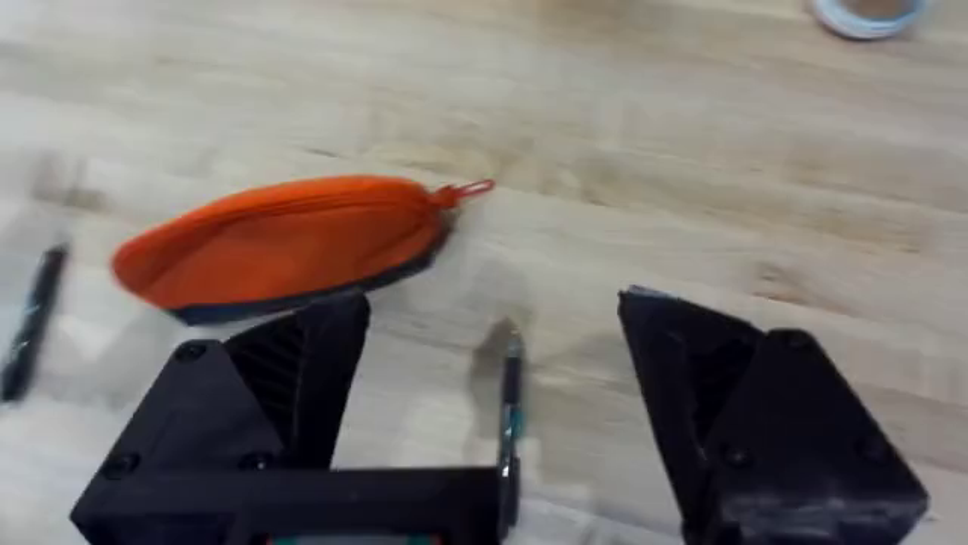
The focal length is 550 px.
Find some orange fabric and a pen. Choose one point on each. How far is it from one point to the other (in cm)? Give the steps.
Orange fabric: pixel (300, 236), depth ~ 37.2 cm
Pen: pixel (21, 356), depth ~ 45.7 cm
Difference across the image ~ 27.7 cm
Depth difference = 45.7 - 37.2 = 8.5 cm
Straight-line distance = sqrt(difference across the image**2 + depth difference**2) = sqrt(27.7**2 + 8.5**2) = 29.0 cm
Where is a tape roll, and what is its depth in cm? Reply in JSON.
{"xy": [858, 28], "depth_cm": 42.4}
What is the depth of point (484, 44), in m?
0.467
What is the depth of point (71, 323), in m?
0.458
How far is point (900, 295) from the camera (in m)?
0.400
